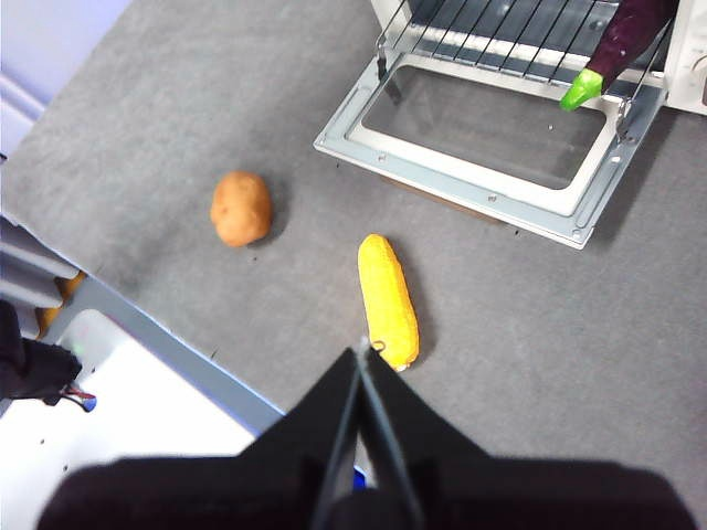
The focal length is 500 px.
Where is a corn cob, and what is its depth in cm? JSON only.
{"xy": [391, 319], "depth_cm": 43.3}
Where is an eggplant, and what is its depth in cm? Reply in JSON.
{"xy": [634, 27], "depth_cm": 38.0}
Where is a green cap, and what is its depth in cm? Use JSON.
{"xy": [588, 83], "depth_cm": 38.6}
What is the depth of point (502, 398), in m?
0.415
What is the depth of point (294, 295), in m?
0.523
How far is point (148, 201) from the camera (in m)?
0.654
